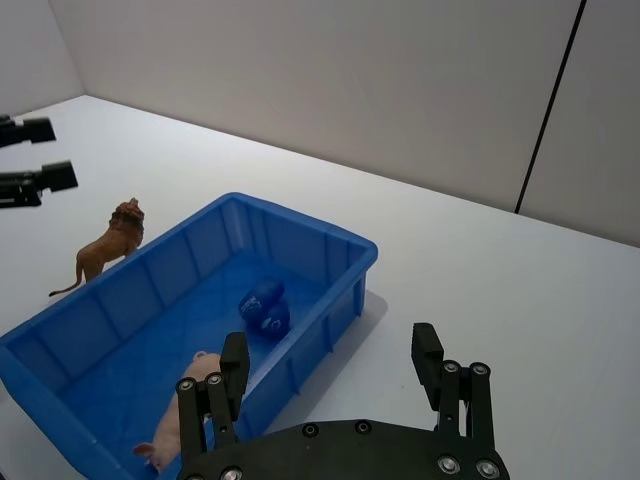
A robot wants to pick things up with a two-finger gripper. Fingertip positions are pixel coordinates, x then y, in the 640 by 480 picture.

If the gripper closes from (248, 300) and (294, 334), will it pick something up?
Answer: Yes

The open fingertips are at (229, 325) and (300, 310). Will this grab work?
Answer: Yes

